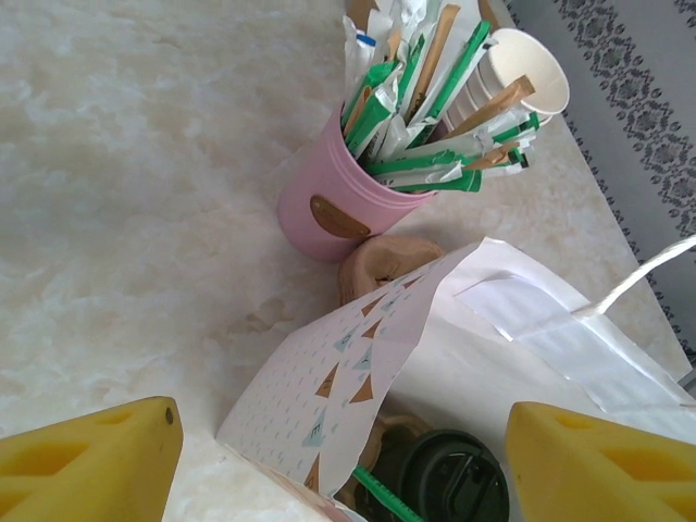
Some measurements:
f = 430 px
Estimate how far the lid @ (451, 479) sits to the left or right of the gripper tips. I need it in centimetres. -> From here, 7.3 centimetres to the right.
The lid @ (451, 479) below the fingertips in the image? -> Yes.
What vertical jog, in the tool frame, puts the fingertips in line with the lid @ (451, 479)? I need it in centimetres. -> Move 18.3 centimetres down.
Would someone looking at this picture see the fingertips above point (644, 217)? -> No.
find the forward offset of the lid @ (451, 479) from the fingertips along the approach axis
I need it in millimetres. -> Approximately 125 millimetres.
